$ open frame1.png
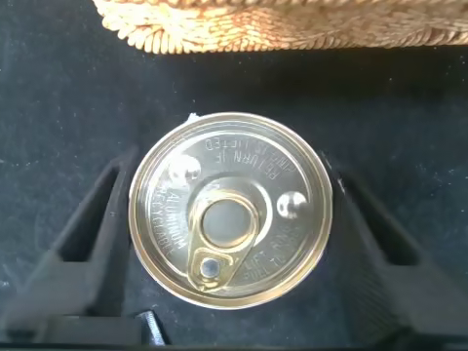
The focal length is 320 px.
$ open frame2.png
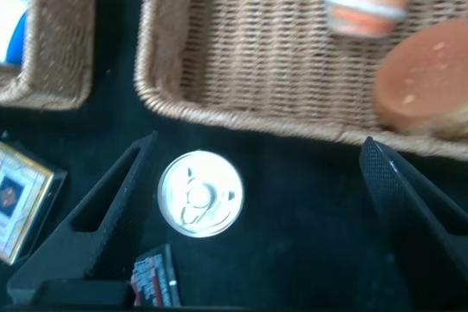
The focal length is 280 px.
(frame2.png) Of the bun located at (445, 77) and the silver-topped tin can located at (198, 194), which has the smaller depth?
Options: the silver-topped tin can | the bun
the bun
